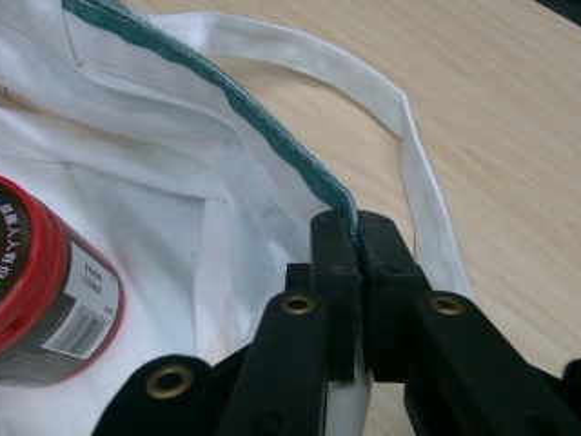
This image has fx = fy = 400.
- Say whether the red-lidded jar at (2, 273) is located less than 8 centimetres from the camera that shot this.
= no
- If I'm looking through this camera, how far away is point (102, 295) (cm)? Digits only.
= 16.8
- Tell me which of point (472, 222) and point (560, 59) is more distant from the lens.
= point (560, 59)
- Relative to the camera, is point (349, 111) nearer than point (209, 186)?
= no
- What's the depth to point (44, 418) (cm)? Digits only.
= 17.0
